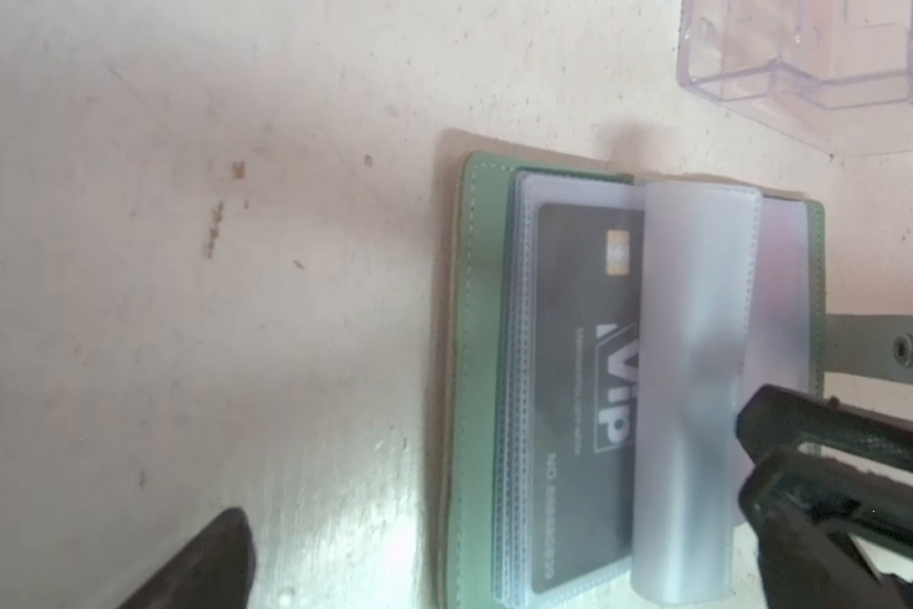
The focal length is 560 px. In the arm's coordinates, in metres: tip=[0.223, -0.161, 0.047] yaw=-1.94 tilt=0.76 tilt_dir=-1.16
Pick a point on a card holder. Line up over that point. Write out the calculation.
Card holder: at (478, 340)
Spot straight below the gripper: (402, 473)
Gap right in the picture: about 0.019 m
Gap up in the picture: about 0.027 m
Picture right, in the arm's axes = (cos(yaw), sin(yaw)) = (cos(-1.94), sin(-1.94)) = (-0.361, -0.933)
Picture up, in the arm's axes = (-sin(yaw), cos(yaw)) = (0.933, -0.361)
Move = gap right * picture right + gap up * picture up = 0.019 * (-0.361, -0.933) + 0.027 * (0.933, -0.361) = (0.018, -0.027) m
Goal = tip + move = (0.223, -0.161) + (0.018, -0.027) = (0.241, -0.188) m
Length of the move = sqrt(0.018^2 + (-0.027)^2) = 0.032 m
Lined up before moving (within 0.02 m)? 0.032 >= 0.02, so no
